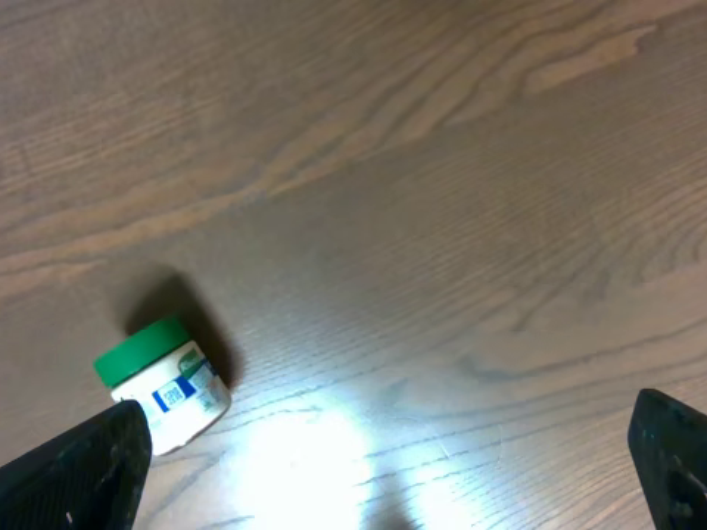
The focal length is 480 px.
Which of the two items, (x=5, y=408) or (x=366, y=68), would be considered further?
(x=5, y=408)

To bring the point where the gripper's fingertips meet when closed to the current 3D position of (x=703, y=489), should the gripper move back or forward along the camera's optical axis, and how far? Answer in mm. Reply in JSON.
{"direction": "back", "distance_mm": 23}

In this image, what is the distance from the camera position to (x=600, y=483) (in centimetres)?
40.2

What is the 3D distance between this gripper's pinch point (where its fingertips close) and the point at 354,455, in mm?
334

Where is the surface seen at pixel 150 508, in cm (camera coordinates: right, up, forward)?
(-17.0, -20.5, 41.0)

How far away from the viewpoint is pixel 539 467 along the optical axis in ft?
1.318

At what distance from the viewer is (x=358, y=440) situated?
0.403 m

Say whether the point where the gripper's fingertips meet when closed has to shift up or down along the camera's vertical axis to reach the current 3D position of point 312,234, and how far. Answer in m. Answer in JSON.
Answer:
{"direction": "up", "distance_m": 0.059}

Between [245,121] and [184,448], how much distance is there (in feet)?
0.899

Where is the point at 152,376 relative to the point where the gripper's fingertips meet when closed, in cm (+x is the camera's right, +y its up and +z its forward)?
(-14.0, -4.0, 23.4)

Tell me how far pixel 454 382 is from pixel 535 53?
27.8cm

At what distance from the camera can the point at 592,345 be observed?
0.393m

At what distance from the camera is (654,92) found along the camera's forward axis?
378mm

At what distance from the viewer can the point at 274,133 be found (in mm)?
386

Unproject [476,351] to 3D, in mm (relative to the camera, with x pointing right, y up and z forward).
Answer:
(103, -72, 395)

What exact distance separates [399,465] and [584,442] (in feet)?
0.524

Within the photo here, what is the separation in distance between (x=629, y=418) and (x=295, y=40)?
42.2 cm

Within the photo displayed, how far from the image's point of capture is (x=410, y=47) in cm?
37.9

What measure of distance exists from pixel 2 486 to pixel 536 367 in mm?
388

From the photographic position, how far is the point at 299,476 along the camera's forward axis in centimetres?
40.6

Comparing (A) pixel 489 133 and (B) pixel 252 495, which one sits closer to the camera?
(A) pixel 489 133

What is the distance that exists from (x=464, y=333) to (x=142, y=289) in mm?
267

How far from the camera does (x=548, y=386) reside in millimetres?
396

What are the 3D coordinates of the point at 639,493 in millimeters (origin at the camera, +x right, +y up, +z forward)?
(251, -201, 402)

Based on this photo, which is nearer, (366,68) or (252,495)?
(366,68)
